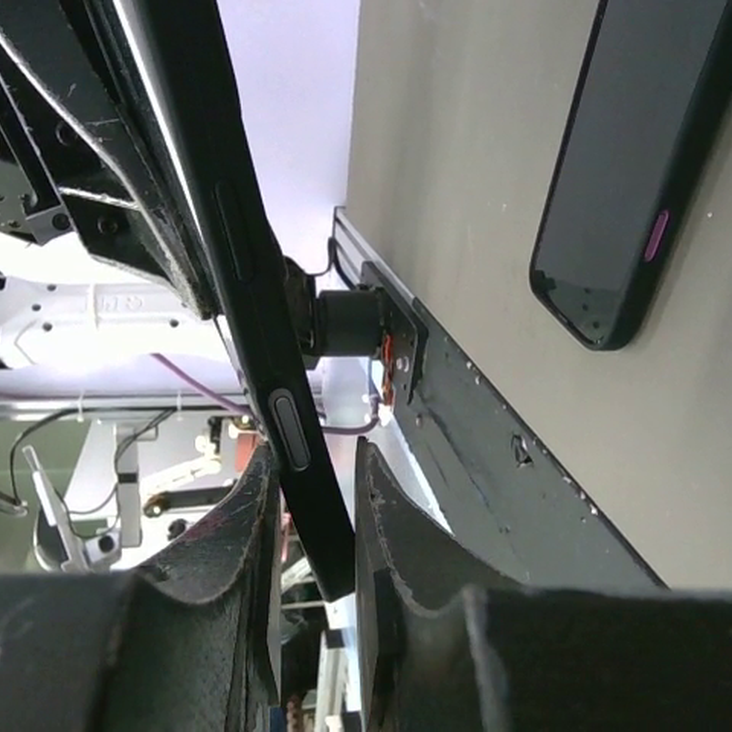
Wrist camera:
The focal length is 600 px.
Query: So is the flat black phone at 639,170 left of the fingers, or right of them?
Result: right
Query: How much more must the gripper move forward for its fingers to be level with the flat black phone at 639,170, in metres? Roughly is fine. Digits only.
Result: 0.11
